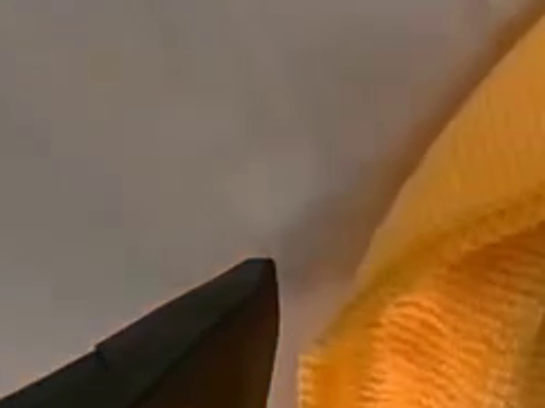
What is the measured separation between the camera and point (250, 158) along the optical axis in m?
0.109

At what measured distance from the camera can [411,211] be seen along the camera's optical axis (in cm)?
10.0

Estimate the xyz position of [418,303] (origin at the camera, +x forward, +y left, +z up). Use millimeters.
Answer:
(110, -22, -15)

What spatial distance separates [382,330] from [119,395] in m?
0.052

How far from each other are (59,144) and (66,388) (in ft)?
0.142

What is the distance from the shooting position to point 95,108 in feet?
0.342

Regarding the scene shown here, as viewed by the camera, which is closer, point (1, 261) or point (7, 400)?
point (7, 400)

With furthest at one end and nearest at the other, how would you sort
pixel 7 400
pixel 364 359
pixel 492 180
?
pixel 364 359 > pixel 492 180 > pixel 7 400

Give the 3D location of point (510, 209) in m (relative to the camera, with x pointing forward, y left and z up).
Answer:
(0.092, -0.031, -0.001)

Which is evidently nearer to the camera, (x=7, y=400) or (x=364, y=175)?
(x=7, y=400)

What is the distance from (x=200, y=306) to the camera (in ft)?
0.294

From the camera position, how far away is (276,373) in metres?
0.125

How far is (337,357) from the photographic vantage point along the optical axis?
11.2 cm

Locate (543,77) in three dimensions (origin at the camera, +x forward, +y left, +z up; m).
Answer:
(0.094, -0.037, 0.017)

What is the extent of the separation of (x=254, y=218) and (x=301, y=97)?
20mm

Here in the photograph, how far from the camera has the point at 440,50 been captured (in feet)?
0.348

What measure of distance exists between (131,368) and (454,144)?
5.1cm

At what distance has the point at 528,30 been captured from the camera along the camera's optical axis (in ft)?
0.349

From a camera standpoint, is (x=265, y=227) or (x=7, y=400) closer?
(x=7, y=400)

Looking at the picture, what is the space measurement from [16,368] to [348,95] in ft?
0.211

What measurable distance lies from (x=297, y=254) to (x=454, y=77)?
1.46 inches

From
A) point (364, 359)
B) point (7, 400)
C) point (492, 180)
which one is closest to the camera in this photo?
point (7, 400)

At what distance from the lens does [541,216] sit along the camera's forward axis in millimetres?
91
